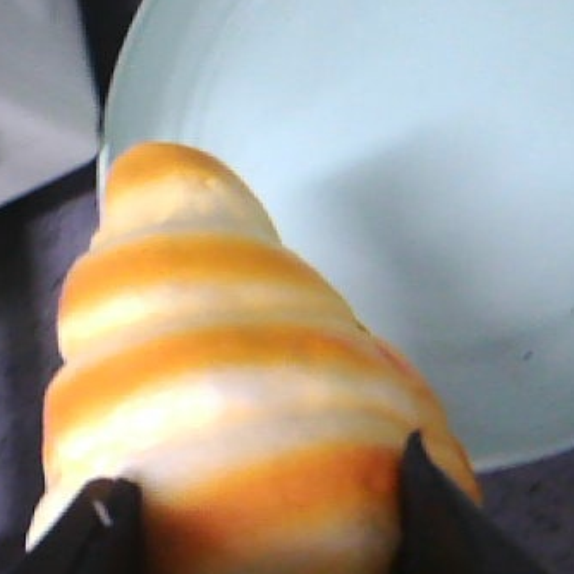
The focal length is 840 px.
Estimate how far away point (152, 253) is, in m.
0.141
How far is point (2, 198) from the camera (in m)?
0.281
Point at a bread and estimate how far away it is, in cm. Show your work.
Pixel: (222, 382)
Opposite edges: (46, 429), (471, 476)
Size in the image = sqrt((471 - 46)**2 + (476 - 429)**2) = 428 px
Real size ~ 6.4 cm
Distance from the camera = focal length * real size / size in the image = 840 * 6.4 / 428 = 12.6 cm
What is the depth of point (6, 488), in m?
0.301
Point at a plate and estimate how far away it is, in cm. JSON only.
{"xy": [519, 128], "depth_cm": 22.4}
